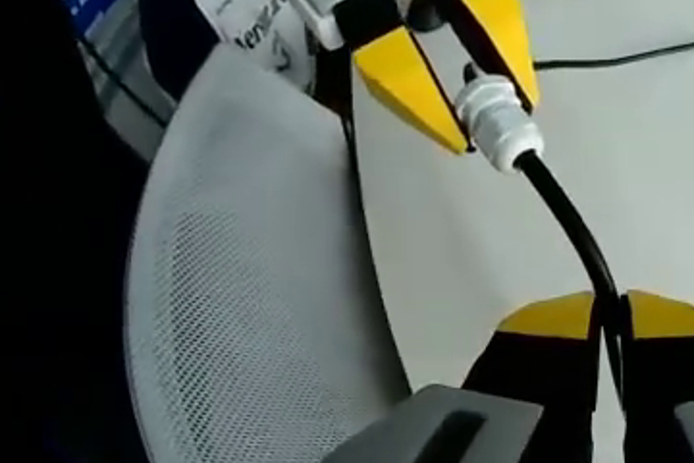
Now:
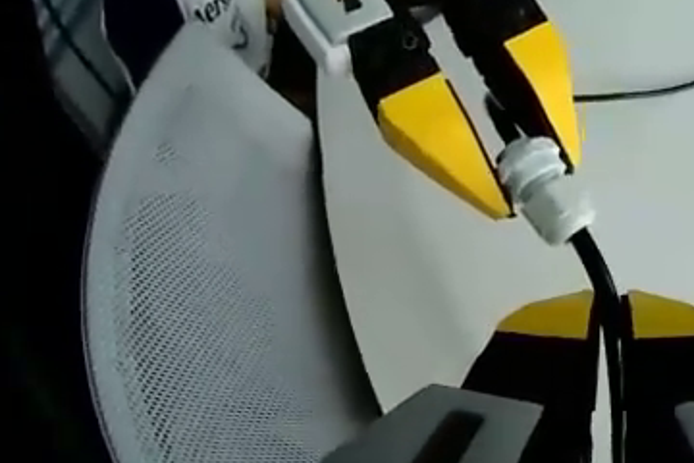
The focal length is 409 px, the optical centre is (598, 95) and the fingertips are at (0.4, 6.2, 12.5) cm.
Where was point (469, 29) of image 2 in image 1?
out of view
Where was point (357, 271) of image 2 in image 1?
[395, 267]
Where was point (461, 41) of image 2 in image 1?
[439, 9]
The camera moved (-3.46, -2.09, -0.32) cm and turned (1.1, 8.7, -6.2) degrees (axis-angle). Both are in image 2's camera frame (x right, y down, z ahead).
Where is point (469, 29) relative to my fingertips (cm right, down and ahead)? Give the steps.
In image 1: out of view, so can't triangulate
Estimated depth ≈ 13.4 cm
Right of the camera ≈ -4.4 cm
Down from the camera ≈ -2.3 cm
Offset = (right, down, depth) - fingertips = (-4.4, -2.3, 13.4) - (0.4, 6.2, 12.5) = (-4.8, -8.5, 0.9) cm
Would closing now pinch that exact spot? no
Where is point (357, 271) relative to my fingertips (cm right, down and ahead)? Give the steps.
In image 1: (395, 267)
Lens distortion: too large to triangulate
Estimated depth ≈ 23.6 cm
Right of the camera ≈ -17.2 cm
Down from the camera ≈ 12.5 cm
Offset = (right, down, depth) - fingertips = (-17.2, 12.5, 23.6) - (0.4, 6.2, 12.5) = (-17.6, 6.3, 11.1) cm
Would closing now pinch that exact spot? no
